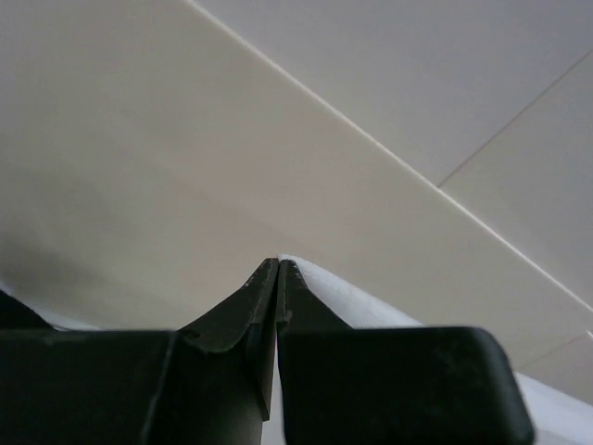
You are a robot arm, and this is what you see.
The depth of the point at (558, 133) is 18.8 inches.
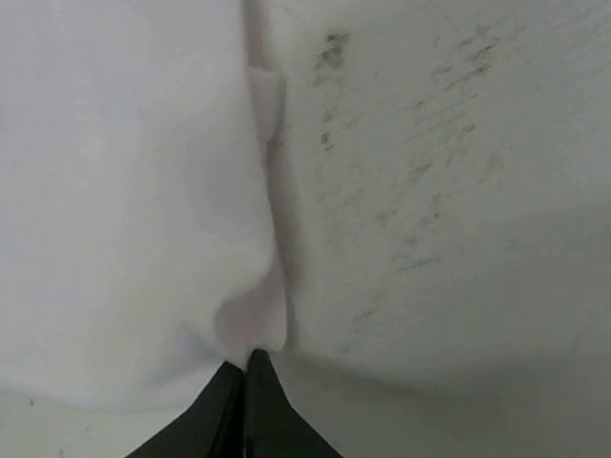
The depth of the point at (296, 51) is 5.5 inches.
